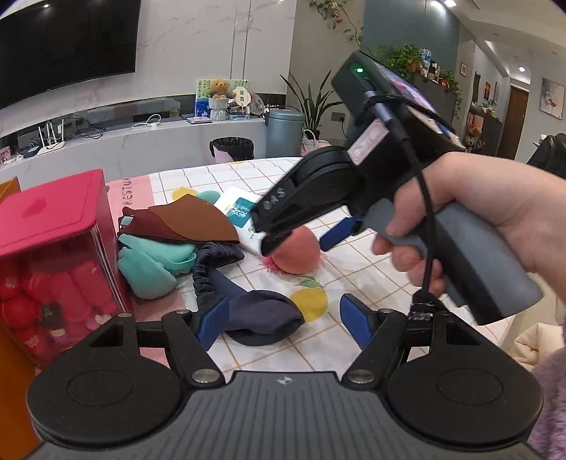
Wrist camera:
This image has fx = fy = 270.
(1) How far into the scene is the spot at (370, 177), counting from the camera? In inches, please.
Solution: 5.8 inches
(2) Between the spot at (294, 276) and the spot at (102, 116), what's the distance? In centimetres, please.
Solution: 177.6 centimetres
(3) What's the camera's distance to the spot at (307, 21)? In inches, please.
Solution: 63.1 inches
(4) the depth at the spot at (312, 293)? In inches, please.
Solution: 10.0 inches
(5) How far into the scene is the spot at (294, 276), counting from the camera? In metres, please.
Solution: 0.273 metres
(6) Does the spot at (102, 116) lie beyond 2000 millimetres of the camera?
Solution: nope
